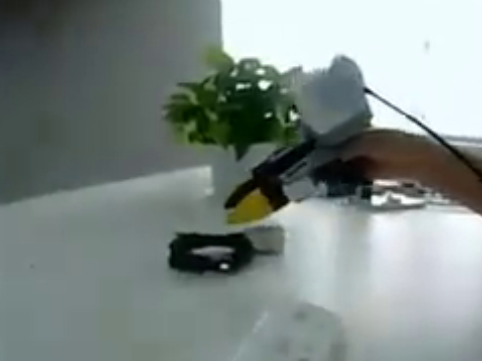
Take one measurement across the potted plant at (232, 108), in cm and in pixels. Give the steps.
True span ≈ 27.5 cm
Edges: (192, 142), (280, 70)
Span in pixels = √((280 − 192)² + (142 − 70)²) = 114 px
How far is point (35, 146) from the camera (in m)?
2.94
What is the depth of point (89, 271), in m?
0.47
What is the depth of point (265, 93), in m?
0.91
